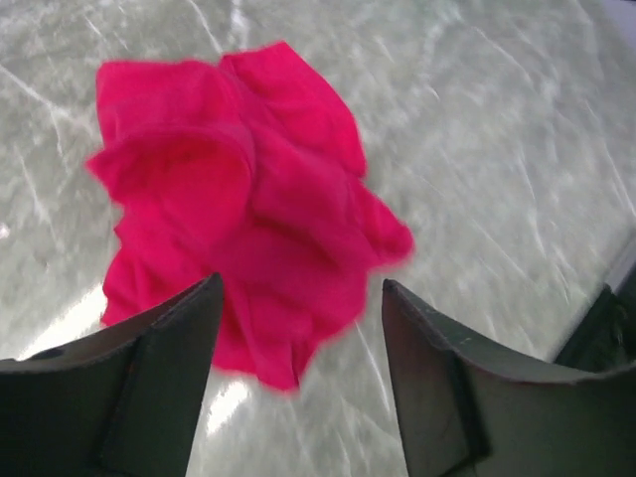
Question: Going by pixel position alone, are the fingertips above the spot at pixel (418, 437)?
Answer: yes

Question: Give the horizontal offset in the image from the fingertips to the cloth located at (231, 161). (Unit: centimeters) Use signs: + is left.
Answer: 4.1

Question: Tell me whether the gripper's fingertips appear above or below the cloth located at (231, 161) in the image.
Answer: below

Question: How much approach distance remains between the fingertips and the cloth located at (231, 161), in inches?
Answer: 3.3

